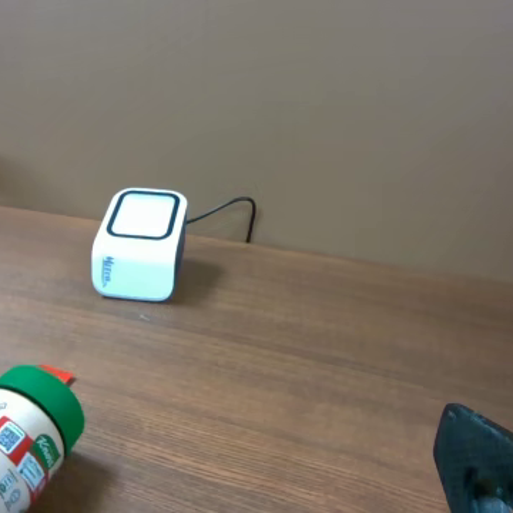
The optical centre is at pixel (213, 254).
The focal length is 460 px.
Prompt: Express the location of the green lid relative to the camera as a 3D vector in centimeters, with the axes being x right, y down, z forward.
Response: (-10.8, 7.2, 26.5)

